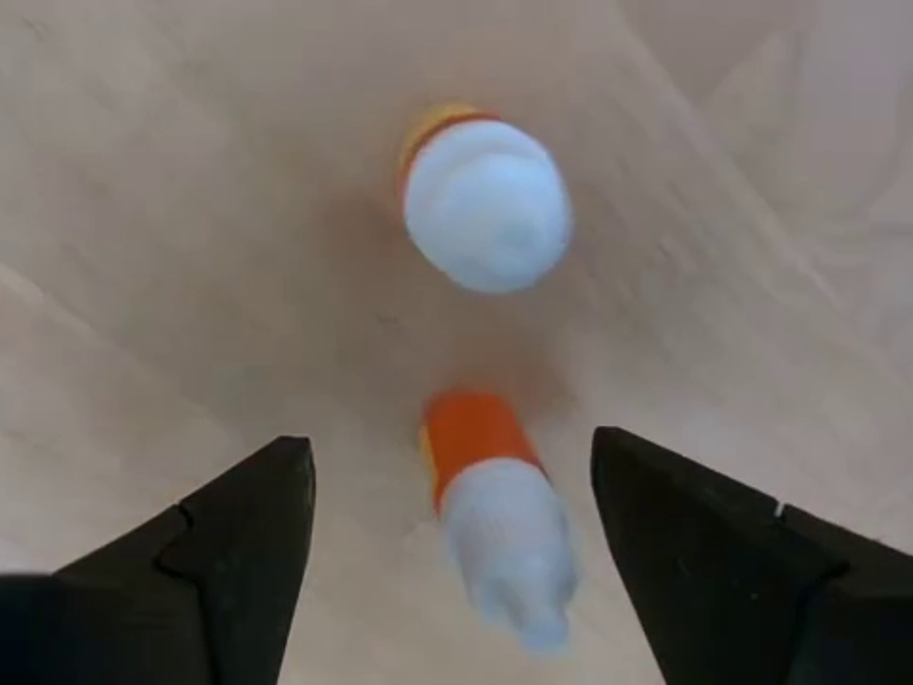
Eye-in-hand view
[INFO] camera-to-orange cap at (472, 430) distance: 4.2 inches
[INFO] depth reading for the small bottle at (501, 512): 3.5 inches
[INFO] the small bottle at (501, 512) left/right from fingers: 0.2 inches to the right
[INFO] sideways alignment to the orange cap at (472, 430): 0.1 inches to the right
